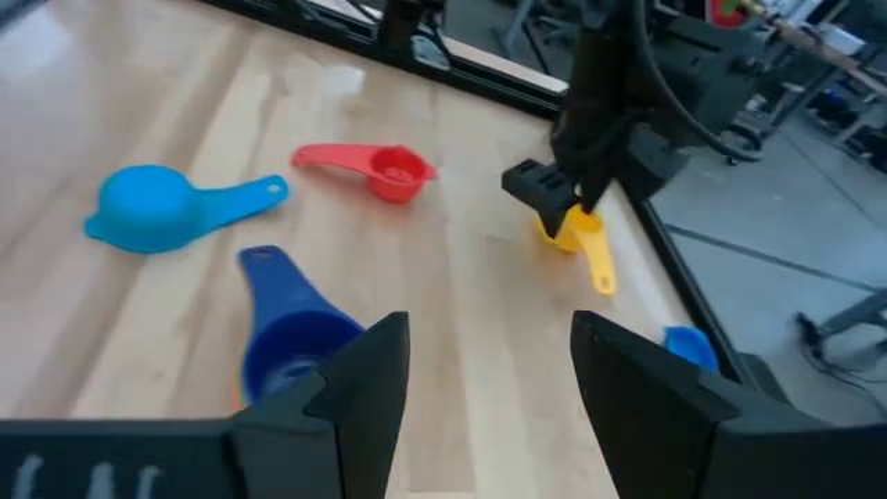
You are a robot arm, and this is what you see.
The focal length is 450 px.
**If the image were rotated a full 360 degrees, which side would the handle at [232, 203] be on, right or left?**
Left.

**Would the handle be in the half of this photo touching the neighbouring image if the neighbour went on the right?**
No.

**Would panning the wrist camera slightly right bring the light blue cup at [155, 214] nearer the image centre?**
No.

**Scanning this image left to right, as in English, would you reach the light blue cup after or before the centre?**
Before.

